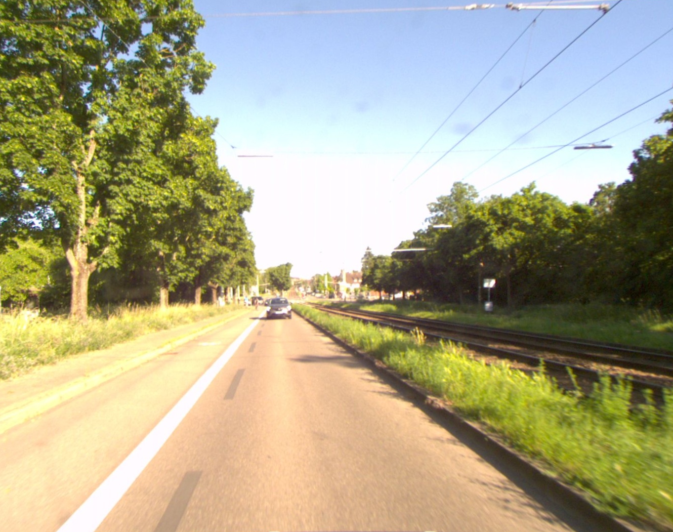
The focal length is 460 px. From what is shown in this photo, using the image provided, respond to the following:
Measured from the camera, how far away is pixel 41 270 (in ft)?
143

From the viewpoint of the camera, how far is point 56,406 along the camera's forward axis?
664cm

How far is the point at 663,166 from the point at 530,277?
2019 cm

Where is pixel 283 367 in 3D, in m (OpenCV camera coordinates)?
(-1.30, 2.36, 10.42)

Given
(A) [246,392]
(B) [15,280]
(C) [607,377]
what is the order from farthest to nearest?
(B) [15,280]
(C) [607,377]
(A) [246,392]

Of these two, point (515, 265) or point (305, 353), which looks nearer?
point (305, 353)

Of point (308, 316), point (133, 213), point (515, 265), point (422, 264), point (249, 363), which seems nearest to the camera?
point (249, 363)

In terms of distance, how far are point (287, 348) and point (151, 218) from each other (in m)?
8.75

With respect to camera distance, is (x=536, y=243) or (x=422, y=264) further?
(x=422, y=264)

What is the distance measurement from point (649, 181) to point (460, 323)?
11186mm

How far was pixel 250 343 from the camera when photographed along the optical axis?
16163 millimetres

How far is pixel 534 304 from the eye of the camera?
4831 cm

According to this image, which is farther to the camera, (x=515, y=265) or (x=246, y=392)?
(x=515, y=265)

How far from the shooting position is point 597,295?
127ft

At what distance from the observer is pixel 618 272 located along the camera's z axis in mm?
36574

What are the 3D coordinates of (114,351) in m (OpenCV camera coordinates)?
(-6.85, 2.60, 13.13)

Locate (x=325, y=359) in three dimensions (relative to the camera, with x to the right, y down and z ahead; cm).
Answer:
(-37, 246, 1200)

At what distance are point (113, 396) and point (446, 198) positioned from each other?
5782 cm

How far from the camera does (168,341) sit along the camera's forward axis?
16.4m

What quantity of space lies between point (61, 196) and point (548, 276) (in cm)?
3978

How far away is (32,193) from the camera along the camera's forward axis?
12.0 m

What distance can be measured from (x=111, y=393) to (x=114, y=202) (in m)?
9.60

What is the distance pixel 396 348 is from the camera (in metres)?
10.9
